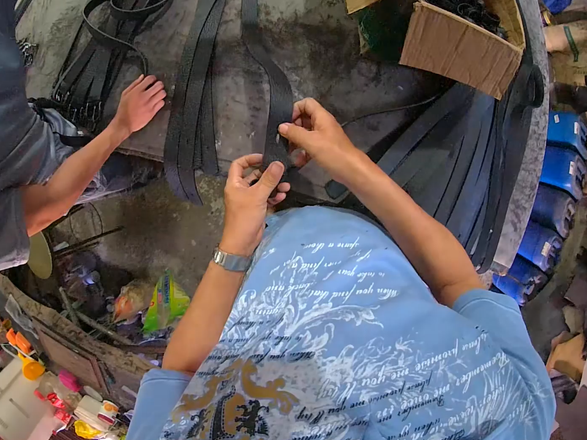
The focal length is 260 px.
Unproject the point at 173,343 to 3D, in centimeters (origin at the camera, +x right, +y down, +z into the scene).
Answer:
(-17.1, 17.8, 31.4)

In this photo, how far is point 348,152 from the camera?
318 millimetres

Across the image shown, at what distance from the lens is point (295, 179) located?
0.511 m

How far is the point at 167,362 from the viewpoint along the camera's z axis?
294 mm

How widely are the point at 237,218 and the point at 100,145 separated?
0.320m

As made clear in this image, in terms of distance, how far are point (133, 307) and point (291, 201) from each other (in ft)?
3.358

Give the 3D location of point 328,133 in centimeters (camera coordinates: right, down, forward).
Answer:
(4.6, -11.1, 31.9)

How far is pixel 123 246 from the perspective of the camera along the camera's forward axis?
1.356 metres

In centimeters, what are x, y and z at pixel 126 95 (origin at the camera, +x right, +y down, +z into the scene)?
(-34.7, -27.4, 42.3)

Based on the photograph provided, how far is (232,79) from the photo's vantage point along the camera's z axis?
461 millimetres

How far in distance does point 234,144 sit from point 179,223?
3.315 ft

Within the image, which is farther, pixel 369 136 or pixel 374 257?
pixel 369 136

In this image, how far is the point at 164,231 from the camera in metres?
1.346

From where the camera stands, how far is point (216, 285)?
33.6 centimetres

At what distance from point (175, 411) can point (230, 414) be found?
61mm

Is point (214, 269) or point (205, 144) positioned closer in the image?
point (214, 269)

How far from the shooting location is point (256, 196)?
35.2 centimetres

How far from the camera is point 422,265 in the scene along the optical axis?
1.089ft

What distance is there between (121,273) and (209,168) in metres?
1.368

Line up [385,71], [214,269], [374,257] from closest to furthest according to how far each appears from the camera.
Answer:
[374,257]
[214,269]
[385,71]

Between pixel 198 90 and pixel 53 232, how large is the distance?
1.507 meters

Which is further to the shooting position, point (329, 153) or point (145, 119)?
point (145, 119)

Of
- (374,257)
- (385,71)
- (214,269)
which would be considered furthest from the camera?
(385,71)
